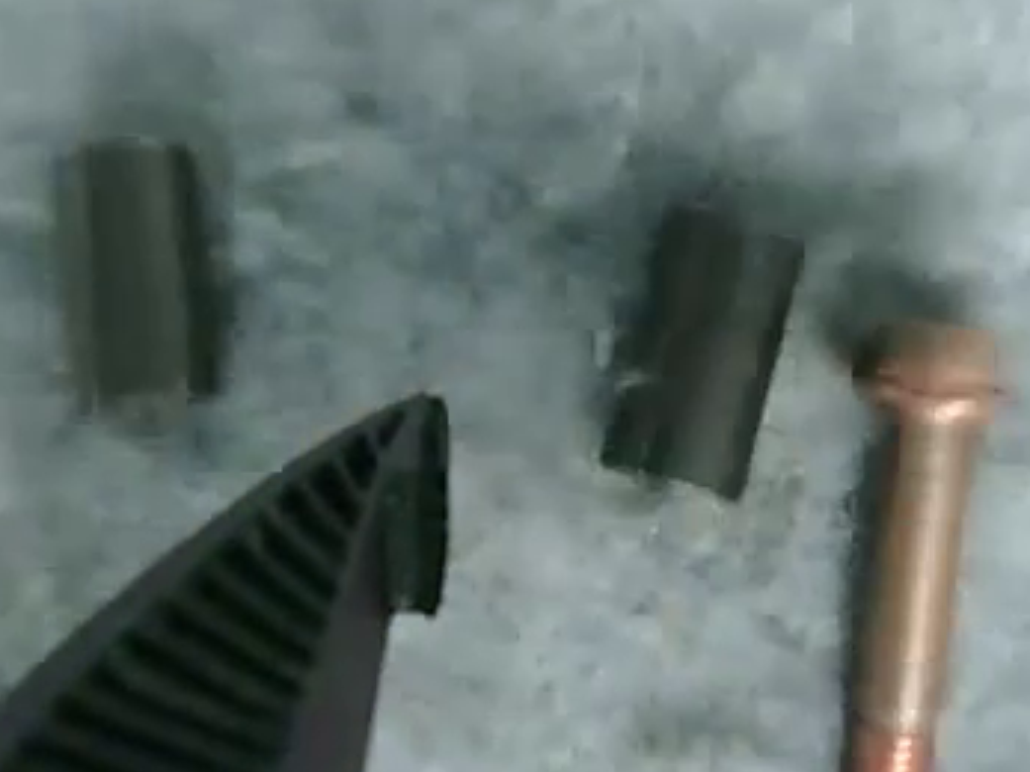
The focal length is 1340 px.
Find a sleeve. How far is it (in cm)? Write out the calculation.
Pixel: (699, 342)
Edges: (661, 478), (735, 203)
Apparent size = sqrt((735 - 661)**2 + (478 - 203)**2) = 285 px
True size ~ 3.6 cm
Distance from the camera = focal length * true size / apparent size = 1340 * 3.6 / 285 = 16.9 cm
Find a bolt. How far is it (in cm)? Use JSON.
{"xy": [912, 577], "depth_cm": 15.2}
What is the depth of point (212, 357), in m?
0.167
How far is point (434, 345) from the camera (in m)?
0.169
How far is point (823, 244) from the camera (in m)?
0.168
